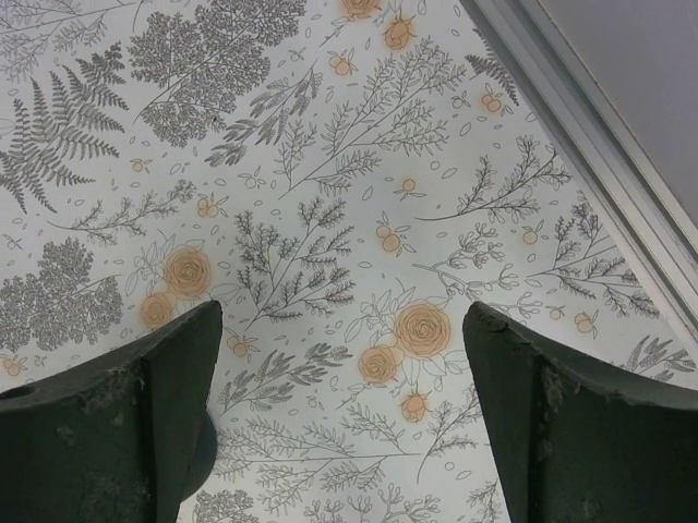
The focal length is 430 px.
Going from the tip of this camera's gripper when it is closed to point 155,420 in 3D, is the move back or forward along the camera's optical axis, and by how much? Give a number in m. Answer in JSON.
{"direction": "back", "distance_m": 0.051}

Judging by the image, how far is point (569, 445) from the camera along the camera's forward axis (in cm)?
8.1

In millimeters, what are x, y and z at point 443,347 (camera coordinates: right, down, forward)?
(68, 59, 300)

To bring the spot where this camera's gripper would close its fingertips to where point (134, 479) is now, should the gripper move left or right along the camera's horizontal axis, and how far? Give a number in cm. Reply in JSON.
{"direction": "left", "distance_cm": 4.2}

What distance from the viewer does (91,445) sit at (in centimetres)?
7.4

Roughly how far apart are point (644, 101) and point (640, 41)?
38 mm

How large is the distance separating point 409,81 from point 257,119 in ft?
0.373

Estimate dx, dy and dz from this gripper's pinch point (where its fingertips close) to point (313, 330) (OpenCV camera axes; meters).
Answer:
(-0.023, 0.032, 0.165)

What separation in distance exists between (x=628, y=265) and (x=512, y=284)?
0.249ft

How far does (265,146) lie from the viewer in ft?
1.040

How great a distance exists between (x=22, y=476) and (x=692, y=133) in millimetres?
357

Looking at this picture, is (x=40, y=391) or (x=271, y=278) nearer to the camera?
(x=40, y=391)

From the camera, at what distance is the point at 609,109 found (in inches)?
11.19

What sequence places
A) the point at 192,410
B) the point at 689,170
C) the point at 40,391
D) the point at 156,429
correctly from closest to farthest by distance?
the point at 40,391, the point at 156,429, the point at 192,410, the point at 689,170

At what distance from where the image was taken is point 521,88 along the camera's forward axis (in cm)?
29.2

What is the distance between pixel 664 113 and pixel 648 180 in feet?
0.139

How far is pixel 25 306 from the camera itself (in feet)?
1.155

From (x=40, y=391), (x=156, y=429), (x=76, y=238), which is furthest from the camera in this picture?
(x=76, y=238)

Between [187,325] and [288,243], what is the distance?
0.199 meters

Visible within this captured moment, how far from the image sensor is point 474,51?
0.293 m

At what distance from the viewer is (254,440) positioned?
32.3cm

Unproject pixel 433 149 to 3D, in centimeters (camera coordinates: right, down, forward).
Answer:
(6.0, -7.9, 29.9)

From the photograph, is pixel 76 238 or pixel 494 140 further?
pixel 76 238

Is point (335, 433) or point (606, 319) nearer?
point (606, 319)

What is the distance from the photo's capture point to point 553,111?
0.291m

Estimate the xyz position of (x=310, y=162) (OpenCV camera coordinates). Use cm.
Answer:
(-2.7, -7.3, 31.2)

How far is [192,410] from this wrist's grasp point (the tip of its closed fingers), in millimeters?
56
